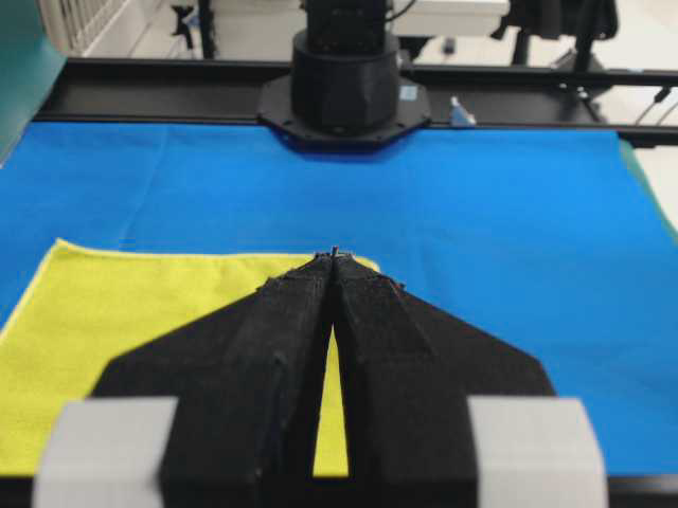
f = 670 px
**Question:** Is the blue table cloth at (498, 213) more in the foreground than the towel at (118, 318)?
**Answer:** nope

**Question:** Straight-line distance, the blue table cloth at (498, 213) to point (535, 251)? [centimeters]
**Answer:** roughly 6.5 centimetres

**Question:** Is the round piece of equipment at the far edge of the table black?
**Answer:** Yes, it is black.

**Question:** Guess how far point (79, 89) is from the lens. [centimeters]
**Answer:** roughly 89.4 centimetres

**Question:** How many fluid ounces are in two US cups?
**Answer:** Two US cups equal 16 US fluid ounces.

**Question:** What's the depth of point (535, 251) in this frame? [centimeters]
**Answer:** roughly 63.1 centimetres

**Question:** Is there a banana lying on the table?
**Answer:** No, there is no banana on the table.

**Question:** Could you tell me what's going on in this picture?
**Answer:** A dark gripper with pale grey pads reaches over a table covered in bright blue material, with a yellow cloth lying flat on the left side. At the far edge, a black robot-like base is mounted near a dark metal frame. Part of a pale floor can be seen beyond it.

